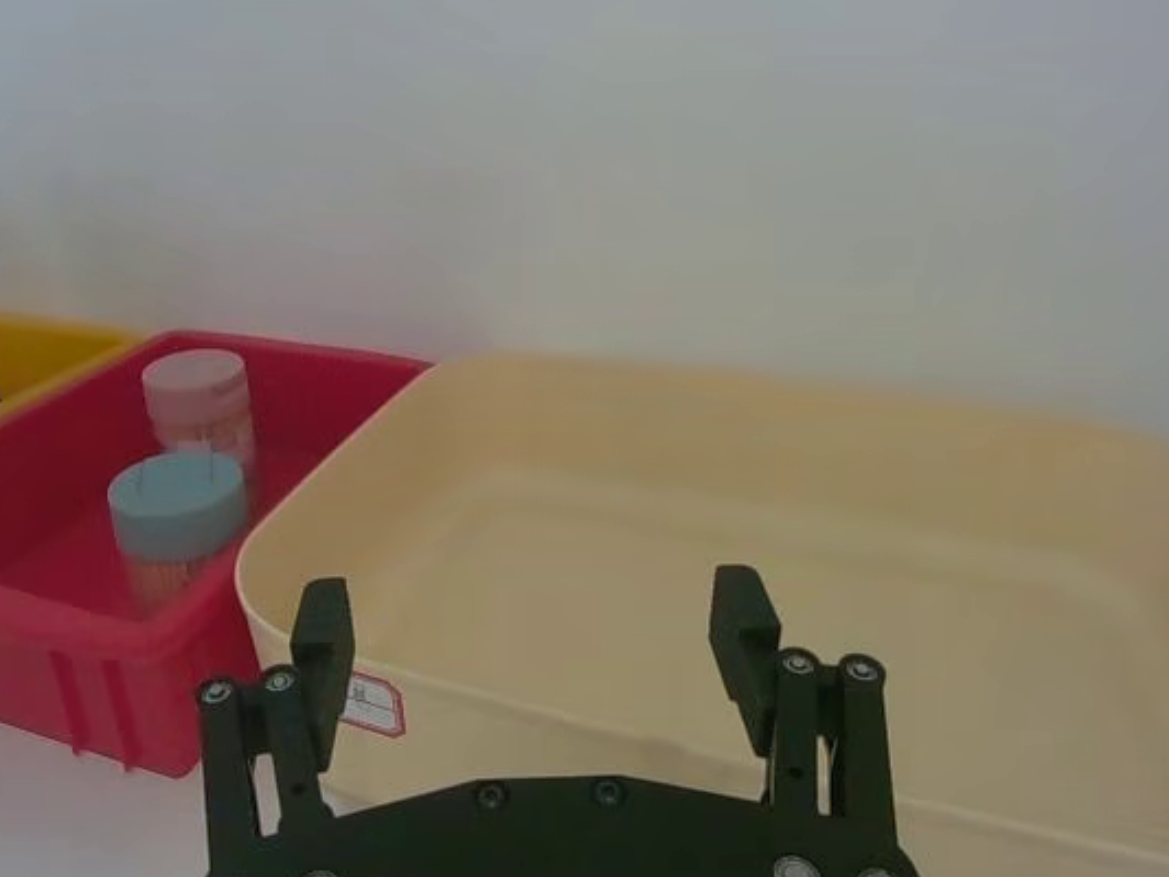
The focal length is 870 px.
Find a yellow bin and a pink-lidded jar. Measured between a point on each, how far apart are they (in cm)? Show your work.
Yellow bin: at (23, 354), depth ≈ 52.7 cm
Pink-lidded jar: at (198, 386), depth ≈ 41.1 cm
Gap in the image plane ≈ 15.1 cm
Depth gap = 52.7 − 41.1 = 11.6 cm
Total distance = √(gap in the image plane² + depth gap²) = √(15.1² + 11.6²) = 19.0 cm
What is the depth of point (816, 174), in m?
0.375
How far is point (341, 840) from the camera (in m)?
0.108
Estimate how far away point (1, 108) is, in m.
0.497
